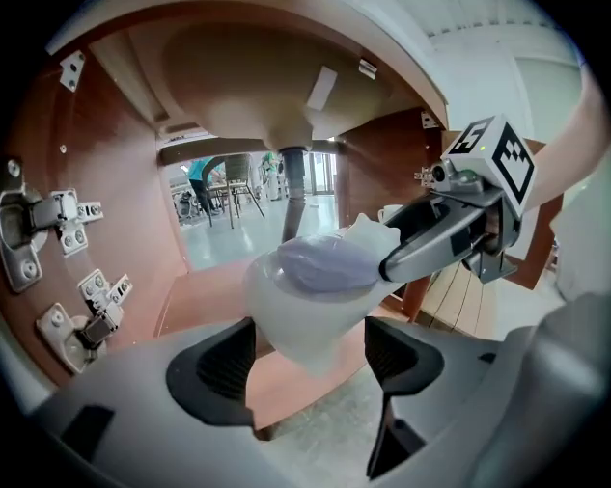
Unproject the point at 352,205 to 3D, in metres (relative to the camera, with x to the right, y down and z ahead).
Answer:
(0.182, -0.148, 0.539)

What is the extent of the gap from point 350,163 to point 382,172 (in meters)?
0.142

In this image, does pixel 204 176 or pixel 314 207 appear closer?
pixel 204 176

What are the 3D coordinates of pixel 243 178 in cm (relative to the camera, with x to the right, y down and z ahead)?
(-59.9, -63.1, 129.5)

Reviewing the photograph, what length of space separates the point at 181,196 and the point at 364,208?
444.8 cm

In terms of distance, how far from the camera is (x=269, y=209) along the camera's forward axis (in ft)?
7.500

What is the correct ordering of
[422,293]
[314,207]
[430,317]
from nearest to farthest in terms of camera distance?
[422,293] < [430,317] < [314,207]

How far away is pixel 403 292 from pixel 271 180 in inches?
172.11

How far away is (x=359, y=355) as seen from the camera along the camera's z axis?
1.120ft

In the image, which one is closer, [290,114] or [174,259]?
[290,114]

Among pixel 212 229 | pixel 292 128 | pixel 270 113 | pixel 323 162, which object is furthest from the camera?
pixel 323 162

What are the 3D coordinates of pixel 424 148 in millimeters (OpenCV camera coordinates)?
(288, -238, 259)

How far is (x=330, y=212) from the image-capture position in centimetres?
167.1

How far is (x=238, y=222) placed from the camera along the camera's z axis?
4.892 feet

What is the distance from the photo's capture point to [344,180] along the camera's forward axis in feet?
1.777

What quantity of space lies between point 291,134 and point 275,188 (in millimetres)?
4393

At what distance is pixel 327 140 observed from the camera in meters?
0.489

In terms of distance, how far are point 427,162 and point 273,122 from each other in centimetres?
35.4

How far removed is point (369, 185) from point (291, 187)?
319mm

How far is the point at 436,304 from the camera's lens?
454mm

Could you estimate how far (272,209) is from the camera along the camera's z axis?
227.2 cm

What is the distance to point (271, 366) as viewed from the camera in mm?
335

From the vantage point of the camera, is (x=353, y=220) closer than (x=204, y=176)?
Yes
